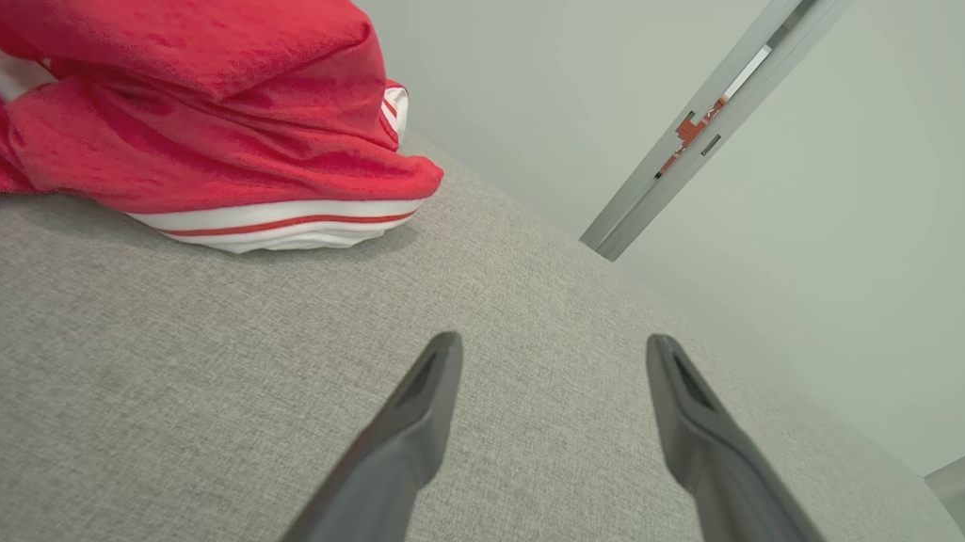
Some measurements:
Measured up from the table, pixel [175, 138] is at 1.8 inches.
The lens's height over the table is 7.2 inches.
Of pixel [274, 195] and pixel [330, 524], pixel [274, 195] is lower.
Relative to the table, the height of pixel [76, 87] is 1.8 inches.
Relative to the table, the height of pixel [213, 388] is 0.0 inches.
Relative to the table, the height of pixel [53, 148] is 1.3 inches.
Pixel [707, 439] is 5.5 inches above the table.
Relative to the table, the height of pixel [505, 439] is 0.0 inches.
